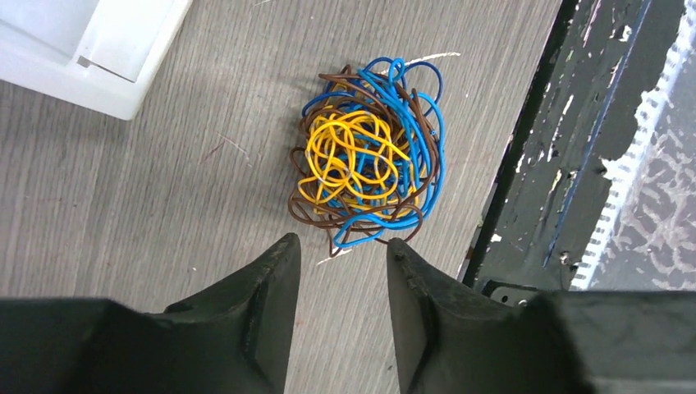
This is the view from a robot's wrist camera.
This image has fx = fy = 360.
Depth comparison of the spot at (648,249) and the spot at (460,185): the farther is the spot at (648,249).
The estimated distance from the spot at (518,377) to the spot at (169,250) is 188 mm.
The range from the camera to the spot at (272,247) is 127 mm.
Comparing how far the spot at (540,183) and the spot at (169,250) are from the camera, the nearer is the spot at (169,250).
